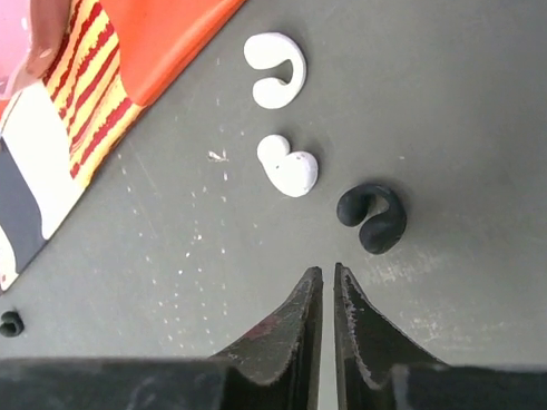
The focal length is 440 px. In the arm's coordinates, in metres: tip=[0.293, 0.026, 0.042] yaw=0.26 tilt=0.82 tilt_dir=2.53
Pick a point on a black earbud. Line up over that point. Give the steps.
Black earbud: pixel (382, 230)
Going straight down, the gripper lands at: (372, 250)
Offset right in the image: about 0.009 m
Offset up in the image: about 0.013 m
Image right, in the arm's axes = (cos(yaw), sin(yaw)) = (cos(0.26), sin(0.26)) = (0.966, 0.257)
Image up, in the arm's axes = (-sin(yaw), cos(yaw)) = (-0.257, 0.966)
Move = offset right * image right + offset up * image up = 0.009 * (0.966, 0.257) + 0.013 * (-0.257, 0.966) = (0.005, 0.015) m
New position = tip + move = (0.293, 0.026) + (0.005, 0.015) = (0.298, 0.041) m
Length of the move = sqrt(0.005^2 + 0.015^2) = 0.016 m
Lined up to begin with (within 0.02 m)? 0.016 < 0.02, so yes
